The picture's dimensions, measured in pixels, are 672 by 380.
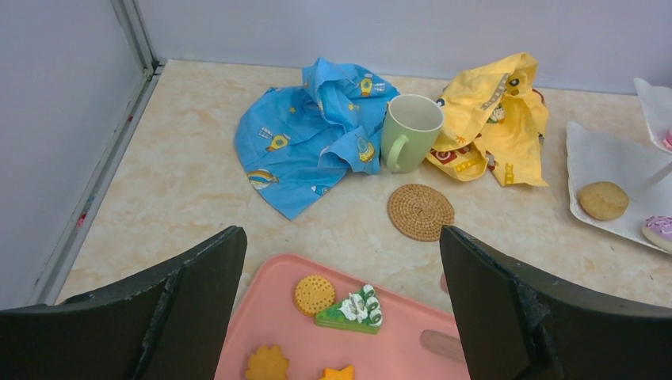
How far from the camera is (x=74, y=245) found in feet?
1.451

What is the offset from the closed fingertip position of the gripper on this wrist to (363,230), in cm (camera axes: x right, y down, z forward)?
(3.0, 3.7, 32.5)

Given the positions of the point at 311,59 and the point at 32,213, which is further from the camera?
the point at 311,59

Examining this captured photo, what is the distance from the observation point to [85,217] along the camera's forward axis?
47.7 centimetres

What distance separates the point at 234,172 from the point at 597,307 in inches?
19.49

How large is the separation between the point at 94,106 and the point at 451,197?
580mm

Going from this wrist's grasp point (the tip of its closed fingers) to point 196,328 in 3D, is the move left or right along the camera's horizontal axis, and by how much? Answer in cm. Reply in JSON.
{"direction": "left", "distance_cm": 4.3}

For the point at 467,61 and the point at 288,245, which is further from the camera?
the point at 467,61

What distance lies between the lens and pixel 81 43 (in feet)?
1.649

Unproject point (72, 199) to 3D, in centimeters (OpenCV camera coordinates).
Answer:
(-39.1, 1.3, 49.2)

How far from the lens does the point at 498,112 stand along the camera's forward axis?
25.16 inches

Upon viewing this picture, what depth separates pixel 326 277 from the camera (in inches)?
16.59

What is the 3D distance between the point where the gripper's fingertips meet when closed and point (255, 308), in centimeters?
28.3

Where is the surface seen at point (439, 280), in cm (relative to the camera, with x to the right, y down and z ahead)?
(12.6, 11.7, 44.1)

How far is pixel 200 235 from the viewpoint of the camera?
0.440 m

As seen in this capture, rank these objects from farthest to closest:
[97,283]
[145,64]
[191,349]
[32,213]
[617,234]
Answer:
[145,64], [617,234], [32,213], [97,283], [191,349]

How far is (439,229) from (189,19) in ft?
1.901

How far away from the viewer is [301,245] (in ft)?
1.470

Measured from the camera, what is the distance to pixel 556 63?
73.7 centimetres

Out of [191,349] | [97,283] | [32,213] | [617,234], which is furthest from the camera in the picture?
[617,234]

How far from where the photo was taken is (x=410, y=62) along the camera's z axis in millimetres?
721

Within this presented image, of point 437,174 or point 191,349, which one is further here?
point 437,174

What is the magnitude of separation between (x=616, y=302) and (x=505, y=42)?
75.5 centimetres

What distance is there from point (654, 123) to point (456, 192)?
0.870 ft

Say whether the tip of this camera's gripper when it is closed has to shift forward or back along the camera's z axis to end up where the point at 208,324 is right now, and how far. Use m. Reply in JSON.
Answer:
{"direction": "back", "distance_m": 0.040}

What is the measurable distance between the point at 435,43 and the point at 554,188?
0.359 meters

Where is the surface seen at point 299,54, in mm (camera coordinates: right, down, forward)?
(-86, -277, 695)
